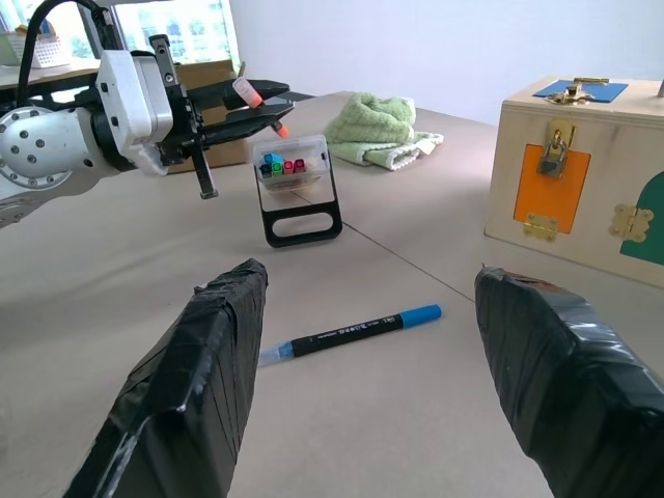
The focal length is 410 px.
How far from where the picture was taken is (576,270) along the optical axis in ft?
1.109

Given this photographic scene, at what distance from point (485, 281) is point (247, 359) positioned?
58 mm

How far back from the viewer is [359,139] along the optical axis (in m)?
0.572

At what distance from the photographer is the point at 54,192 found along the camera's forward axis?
0.940 feet

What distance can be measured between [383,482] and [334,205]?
0.252 meters

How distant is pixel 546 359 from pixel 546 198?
30.5cm

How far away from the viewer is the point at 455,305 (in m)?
0.322

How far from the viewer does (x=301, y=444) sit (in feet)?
0.772

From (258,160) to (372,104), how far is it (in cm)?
24.6

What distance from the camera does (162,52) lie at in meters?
0.269

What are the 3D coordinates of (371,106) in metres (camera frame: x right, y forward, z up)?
(0.062, 0.569, 0.199)

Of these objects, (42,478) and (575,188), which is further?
(575,188)

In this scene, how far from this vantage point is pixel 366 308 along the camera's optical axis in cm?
32.8

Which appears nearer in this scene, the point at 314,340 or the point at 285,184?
the point at 314,340

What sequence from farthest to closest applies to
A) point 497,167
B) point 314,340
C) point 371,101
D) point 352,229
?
point 371,101 → point 352,229 → point 497,167 → point 314,340

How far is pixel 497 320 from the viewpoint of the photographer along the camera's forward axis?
0.288ft

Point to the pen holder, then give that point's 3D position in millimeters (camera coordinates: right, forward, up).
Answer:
(296, 172), at (-30, 389, 73)

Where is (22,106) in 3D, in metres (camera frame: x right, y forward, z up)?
(-0.216, 0.285, 0.101)
